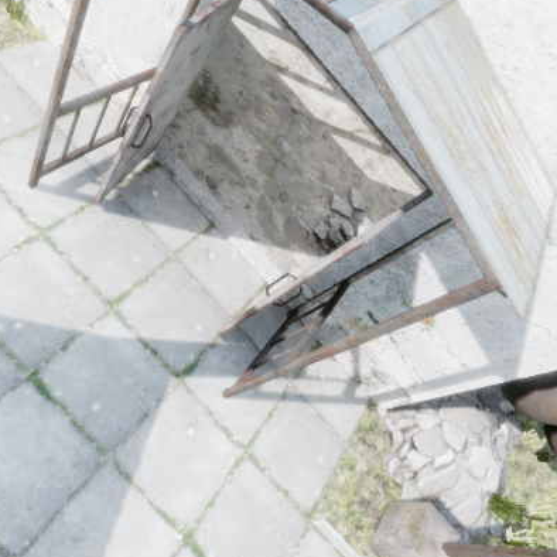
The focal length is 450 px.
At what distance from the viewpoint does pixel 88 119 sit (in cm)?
510

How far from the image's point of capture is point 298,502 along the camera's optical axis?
470cm

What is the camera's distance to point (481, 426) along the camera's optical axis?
6.10 metres

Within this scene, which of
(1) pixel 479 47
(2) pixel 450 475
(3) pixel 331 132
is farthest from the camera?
(3) pixel 331 132

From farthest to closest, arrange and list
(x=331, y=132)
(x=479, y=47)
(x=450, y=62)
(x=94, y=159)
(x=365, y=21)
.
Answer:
(x=331, y=132) → (x=94, y=159) → (x=479, y=47) → (x=450, y=62) → (x=365, y=21)

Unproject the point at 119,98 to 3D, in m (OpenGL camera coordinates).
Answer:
(-1.89, 2.11, -5.20)

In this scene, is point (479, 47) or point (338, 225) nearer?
point (479, 47)

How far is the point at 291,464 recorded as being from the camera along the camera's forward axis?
4.84 metres

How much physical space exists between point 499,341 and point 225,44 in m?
5.71

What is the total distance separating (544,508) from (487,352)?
3612 millimetres

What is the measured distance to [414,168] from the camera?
4.07 m

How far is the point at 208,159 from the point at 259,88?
6.51 feet

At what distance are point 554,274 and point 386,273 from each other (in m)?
1.38

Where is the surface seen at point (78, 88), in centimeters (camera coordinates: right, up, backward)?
(-240, 226, -520)

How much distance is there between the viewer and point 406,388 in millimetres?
5542

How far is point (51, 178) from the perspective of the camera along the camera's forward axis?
4512 millimetres

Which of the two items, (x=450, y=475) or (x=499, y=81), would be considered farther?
(x=450, y=475)

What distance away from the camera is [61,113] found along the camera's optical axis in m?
3.67

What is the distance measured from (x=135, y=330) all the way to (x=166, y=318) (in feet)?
1.24

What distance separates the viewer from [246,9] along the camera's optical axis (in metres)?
7.86

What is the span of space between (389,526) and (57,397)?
3780mm

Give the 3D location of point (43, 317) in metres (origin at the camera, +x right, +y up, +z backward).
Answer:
(-2.17, -0.36, -3.89)

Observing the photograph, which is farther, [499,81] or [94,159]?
[94,159]
